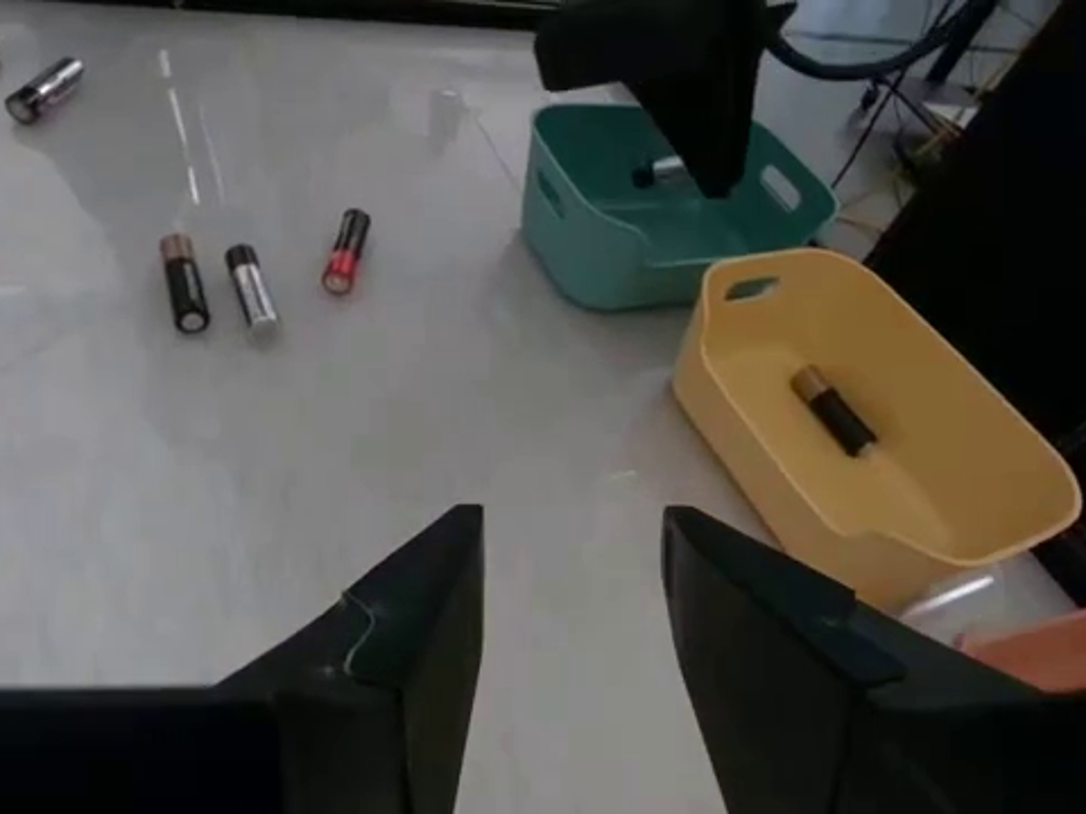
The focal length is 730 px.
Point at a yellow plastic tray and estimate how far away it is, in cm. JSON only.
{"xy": [808, 313], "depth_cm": 35.9}
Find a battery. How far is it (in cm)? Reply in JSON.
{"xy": [46, 91], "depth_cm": 36.5}
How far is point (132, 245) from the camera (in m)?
0.33
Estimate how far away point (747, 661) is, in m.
0.08
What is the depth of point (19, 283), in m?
0.30
